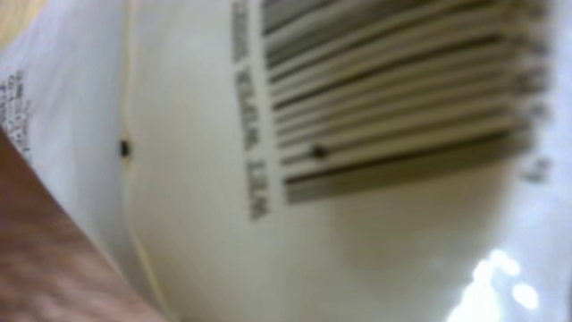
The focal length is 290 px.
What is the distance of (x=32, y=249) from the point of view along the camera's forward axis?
0.797ft

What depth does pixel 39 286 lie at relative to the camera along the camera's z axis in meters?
0.249

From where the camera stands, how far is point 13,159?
0.754ft

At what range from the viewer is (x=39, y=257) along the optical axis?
245 mm

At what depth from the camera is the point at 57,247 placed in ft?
0.803
